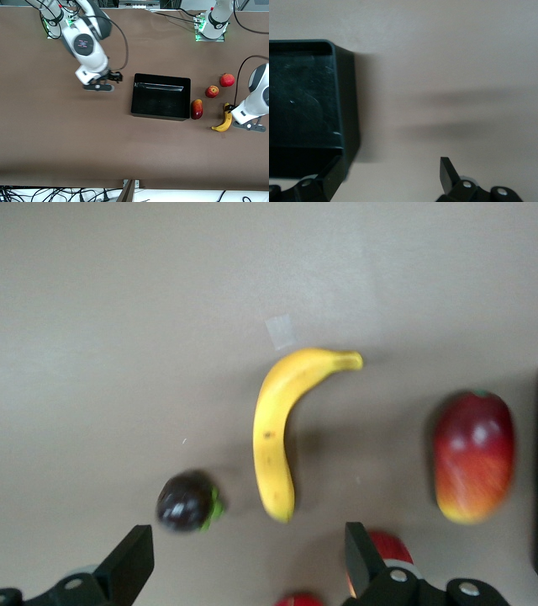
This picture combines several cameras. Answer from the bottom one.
Query: How far back from the lens is the dark mangosteen at pixel (188, 501) in cm? Roughly is fine. Digits only.
Result: 33
Query: the dark mangosteen at pixel (188, 501) how wide
Give it in cm. Roughly is fine. Digits only.
Result: 7
Query: how far is it the banana at pixel (278, 430) to the dark mangosteen at pixel (188, 501)
Give it in cm. Roughly is fine. Digits only.
Result: 12
Query: From this vantage point, how far off is the banana at pixel (278, 430) in cm? Roughly is fine. Digits only.
Result: 31
